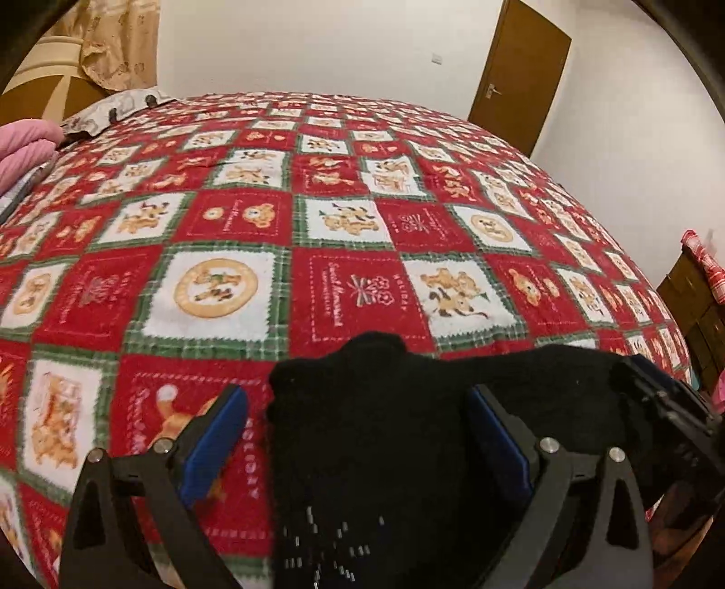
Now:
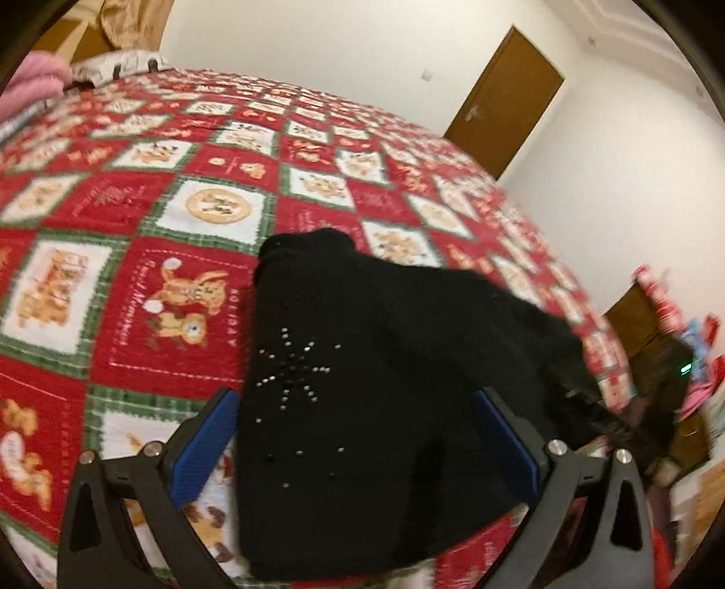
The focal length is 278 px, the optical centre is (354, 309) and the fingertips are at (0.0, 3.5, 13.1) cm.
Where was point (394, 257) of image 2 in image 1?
[450, 308]
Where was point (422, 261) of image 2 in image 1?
[484, 303]
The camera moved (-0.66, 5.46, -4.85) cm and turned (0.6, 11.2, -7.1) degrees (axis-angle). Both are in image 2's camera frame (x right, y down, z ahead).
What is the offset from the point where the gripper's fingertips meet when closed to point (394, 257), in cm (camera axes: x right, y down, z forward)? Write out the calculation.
Match in image 1: (450, 308)
Lens distortion: small
Without the rotation = (450, 308) rotated by (-0.6, -11.2, 7.1) degrees = (392, 319)
Disparity in y = 319 - 257 = 62 px
Pixels from centre = 319 - 309 = 10 px
Depth = (focal length × move down - pixels from centre × move ahead) / disparity = (278 × 5.46 - 10 × (-4.85)) / 62 = (1517.88 - (-48.5)) / 62 = 1566.38 / 62 = 25.3 cm
Right of the camera ≈ 3.8 cm
Down from the camera ≈ -4.8 cm
Offset = (right, down, depth) - fingertips = (3.8, -4.8, 25.3) - (0.0, 3.5, 13.1) = (3.8, -8.3, 12.2) cm
Between the fingers? no
